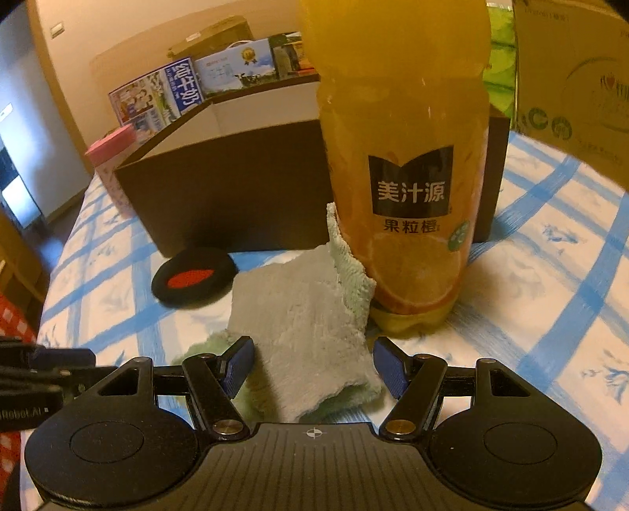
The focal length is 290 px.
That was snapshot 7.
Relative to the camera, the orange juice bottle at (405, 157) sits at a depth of 4.2 inches.
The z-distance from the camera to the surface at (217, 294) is 9.8 inches.
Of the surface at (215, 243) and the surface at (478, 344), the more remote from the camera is the surface at (215, 243).
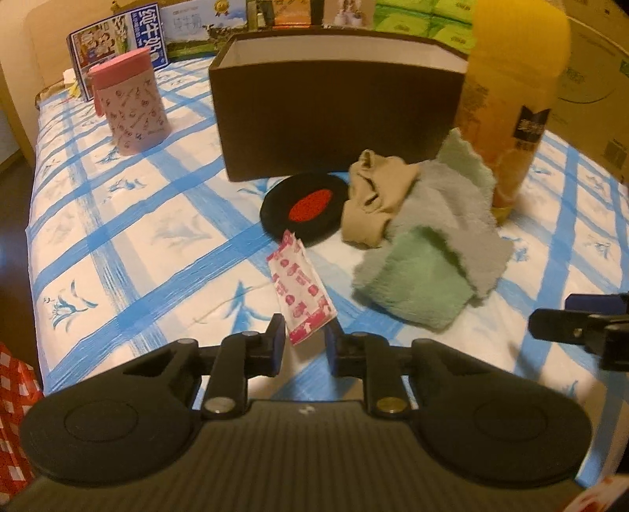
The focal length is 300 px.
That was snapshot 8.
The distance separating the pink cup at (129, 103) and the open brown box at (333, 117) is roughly 10.4 inches.
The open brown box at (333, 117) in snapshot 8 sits 9.6 inches from the camera.
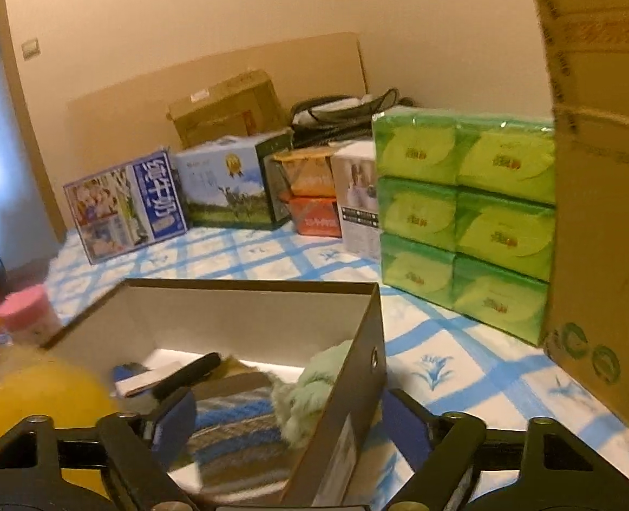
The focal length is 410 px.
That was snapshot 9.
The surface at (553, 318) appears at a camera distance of 15.2 inches.
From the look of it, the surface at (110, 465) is 2.9 inches from the camera.
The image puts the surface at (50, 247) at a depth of 104.4 inches.
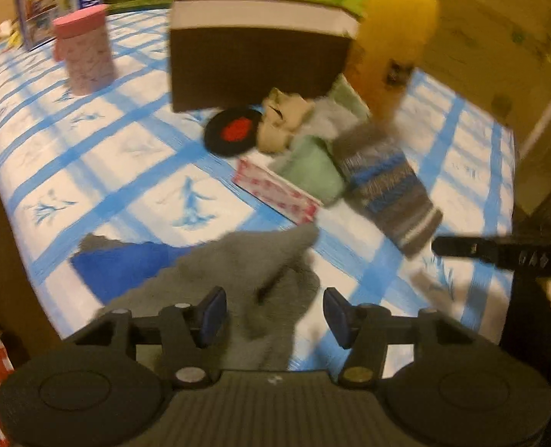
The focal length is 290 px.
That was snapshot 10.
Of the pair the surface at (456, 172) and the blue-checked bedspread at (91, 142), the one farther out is the surface at (456, 172).
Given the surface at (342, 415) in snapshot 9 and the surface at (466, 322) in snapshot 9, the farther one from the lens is the surface at (466, 322) in snapshot 9.
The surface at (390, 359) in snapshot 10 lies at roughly 8.0 inches from the camera.
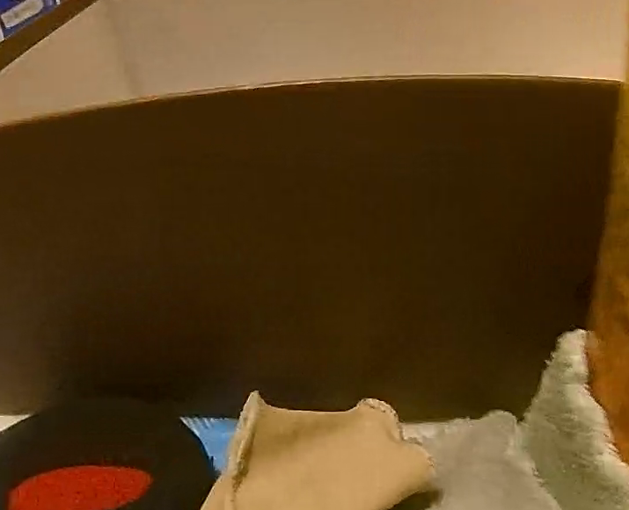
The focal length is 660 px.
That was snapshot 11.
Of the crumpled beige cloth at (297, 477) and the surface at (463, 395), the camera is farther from the surface at (463, 395).
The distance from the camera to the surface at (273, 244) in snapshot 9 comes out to 32.9 inches.
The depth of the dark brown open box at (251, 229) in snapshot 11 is 6.8 inches.
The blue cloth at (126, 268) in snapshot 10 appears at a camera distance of 7.7 inches.
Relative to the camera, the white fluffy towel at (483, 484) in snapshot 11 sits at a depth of 6.3 inches.
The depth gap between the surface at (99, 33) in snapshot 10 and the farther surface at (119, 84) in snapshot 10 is 3.1 inches.
